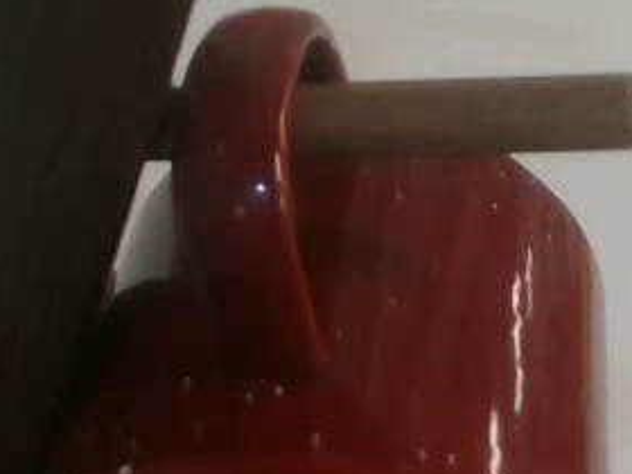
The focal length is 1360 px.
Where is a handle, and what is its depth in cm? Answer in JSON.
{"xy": [238, 233], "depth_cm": 16.6}
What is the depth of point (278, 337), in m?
0.172
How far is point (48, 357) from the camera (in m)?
0.194
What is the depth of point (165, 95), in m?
0.163
